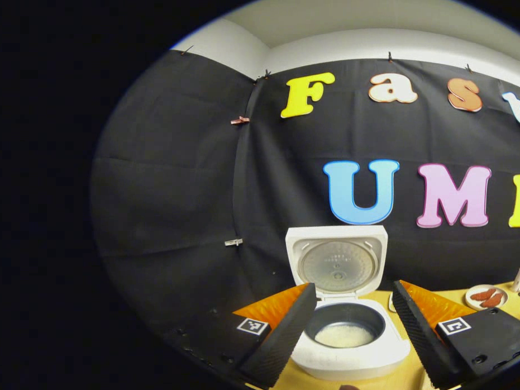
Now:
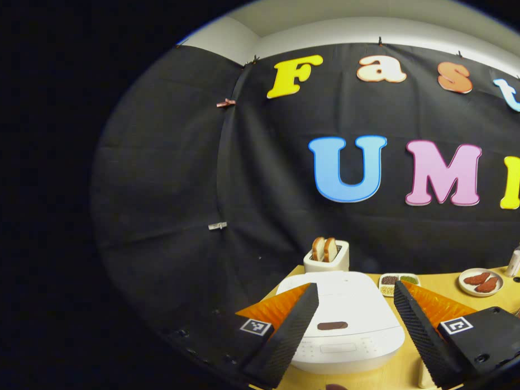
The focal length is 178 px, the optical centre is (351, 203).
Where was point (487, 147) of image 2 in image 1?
[497, 166]
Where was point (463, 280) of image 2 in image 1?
[470, 296]
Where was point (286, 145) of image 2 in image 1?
[301, 167]
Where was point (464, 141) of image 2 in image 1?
[474, 162]
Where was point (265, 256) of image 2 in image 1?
[278, 272]
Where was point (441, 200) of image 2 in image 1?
[451, 222]
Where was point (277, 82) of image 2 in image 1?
[290, 101]
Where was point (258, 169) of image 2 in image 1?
[274, 189]
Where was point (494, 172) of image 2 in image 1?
[502, 192]
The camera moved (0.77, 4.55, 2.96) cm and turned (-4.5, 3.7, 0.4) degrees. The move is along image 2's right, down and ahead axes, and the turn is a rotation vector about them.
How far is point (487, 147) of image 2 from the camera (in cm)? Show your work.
Match in image 1: (497, 166)
Lens distortion: too large to triangulate
Depth by eye ≈ 60.7 cm
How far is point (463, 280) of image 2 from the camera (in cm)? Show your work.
Match in image 1: (470, 296)
Lens distortion: too large to triangulate
Depth by eye ≈ 54.4 cm
